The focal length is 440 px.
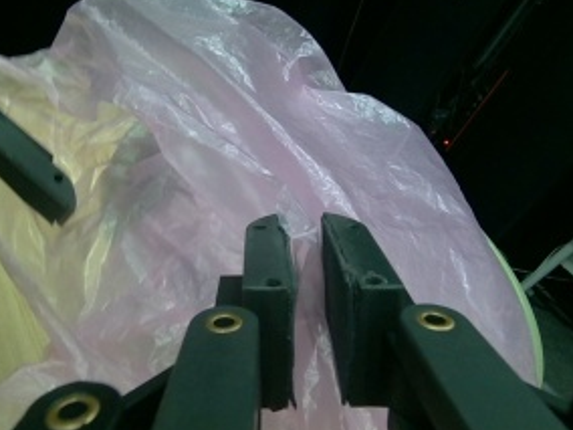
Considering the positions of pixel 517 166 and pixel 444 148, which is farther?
pixel 444 148

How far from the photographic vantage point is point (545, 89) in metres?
1.62

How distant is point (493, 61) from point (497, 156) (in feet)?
1.40

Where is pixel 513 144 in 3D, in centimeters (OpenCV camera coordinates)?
(86.0, -26.9, 170.4)

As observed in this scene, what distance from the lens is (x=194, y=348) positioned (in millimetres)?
61

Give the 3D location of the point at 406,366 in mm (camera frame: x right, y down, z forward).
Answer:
(17, 21, 63)

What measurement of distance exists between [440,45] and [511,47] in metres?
0.55

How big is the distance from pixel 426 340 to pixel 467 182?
199.3 centimetres

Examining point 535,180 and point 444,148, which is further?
point 444,148

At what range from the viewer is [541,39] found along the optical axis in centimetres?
168.6

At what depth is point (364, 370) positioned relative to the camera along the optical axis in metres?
0.07

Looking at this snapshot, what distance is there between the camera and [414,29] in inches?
57.09

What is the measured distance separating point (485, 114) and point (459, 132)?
0.458 feet

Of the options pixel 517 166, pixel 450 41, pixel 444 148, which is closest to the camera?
pixel 450 41

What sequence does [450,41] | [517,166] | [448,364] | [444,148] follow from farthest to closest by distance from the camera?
[444,148]
[517,166]
[450,41]
[448,364]

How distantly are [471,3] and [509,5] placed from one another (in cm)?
51.1

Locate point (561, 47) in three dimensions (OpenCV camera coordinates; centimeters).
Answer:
(97.9, -59.7, 160.2)

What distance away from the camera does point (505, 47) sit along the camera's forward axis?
1841 millimetres

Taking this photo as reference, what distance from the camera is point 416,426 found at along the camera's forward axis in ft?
0.21

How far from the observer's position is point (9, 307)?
30.7 centimetres

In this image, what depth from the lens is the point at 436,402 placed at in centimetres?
5.4

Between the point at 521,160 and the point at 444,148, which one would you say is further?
the point at 444,148

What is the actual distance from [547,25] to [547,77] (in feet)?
0.73
